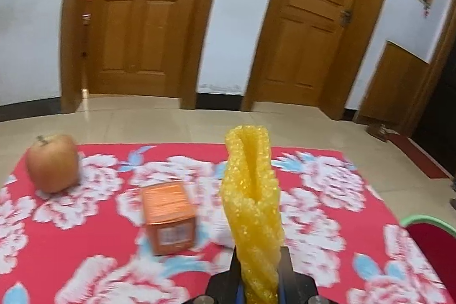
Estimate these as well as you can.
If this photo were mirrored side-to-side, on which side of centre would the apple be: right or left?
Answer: Right
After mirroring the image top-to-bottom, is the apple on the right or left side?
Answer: Left
